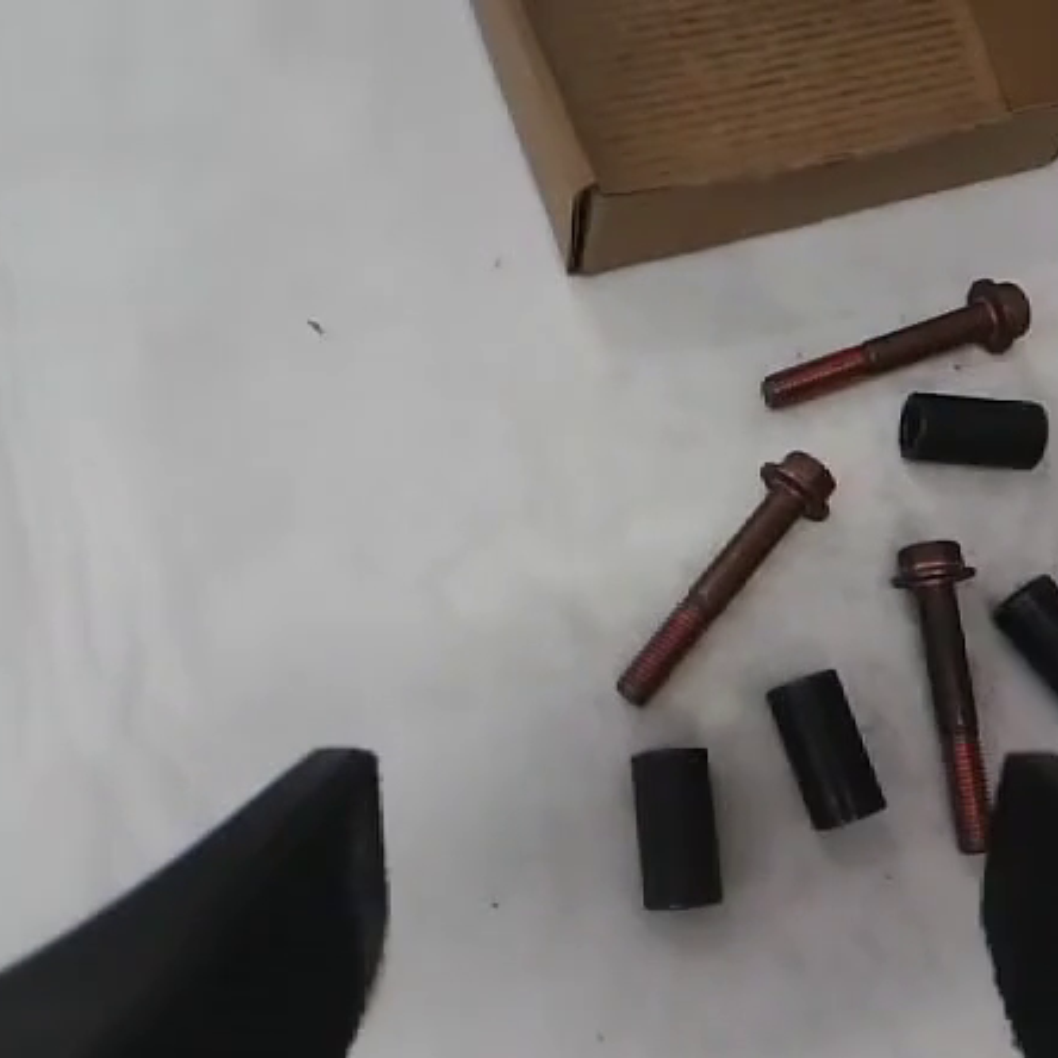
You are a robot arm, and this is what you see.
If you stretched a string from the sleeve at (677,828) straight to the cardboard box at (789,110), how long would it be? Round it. approximately 8 inches
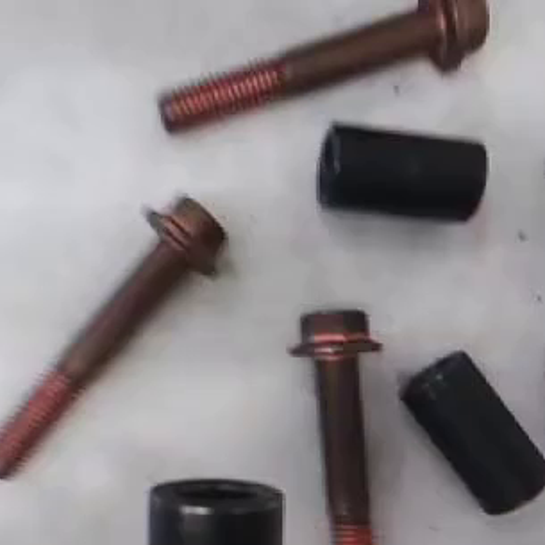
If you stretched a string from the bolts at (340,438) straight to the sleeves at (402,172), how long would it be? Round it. approximately 2 inches
